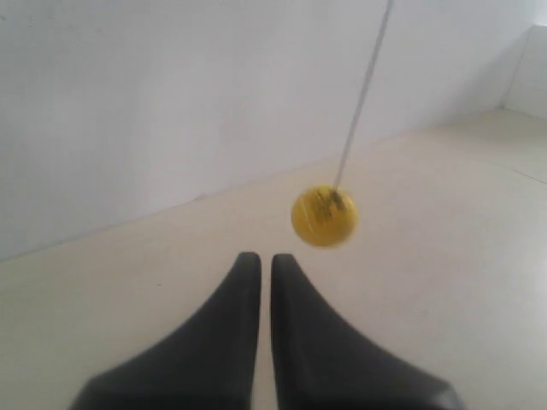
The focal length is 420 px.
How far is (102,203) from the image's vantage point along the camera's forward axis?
560 millimetres

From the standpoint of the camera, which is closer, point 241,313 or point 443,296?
point 241,313

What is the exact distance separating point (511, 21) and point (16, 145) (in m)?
1.00

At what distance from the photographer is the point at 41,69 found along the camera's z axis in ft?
1.42

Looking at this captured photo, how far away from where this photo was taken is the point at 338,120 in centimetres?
77.2

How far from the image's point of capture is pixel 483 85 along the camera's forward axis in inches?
40.25

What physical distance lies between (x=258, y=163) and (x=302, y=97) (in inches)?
5.09

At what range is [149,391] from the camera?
52 mm

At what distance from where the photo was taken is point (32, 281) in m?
0.50

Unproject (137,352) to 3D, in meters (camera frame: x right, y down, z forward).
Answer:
(-0.133, 0.164, 0.419)

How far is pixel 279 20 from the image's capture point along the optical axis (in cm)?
58.7

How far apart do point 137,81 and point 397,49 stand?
19.28 inches

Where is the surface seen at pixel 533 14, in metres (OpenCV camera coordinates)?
(0.614, -0.402, 0.995)

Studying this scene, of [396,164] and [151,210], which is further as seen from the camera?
[396,164]

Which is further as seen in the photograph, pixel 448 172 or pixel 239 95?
pixel 448 172

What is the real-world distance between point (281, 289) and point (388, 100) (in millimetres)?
798

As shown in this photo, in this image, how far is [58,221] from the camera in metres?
0.53

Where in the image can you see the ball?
[324, 218]
